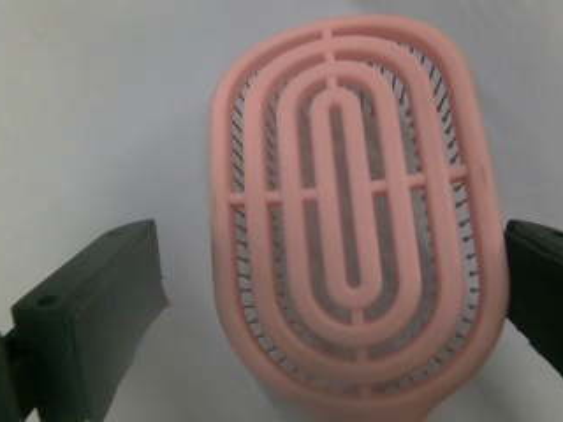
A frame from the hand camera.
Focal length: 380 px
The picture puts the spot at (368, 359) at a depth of 10 cm.
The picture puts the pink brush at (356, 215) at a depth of 10 cm.
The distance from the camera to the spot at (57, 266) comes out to 14 cm.
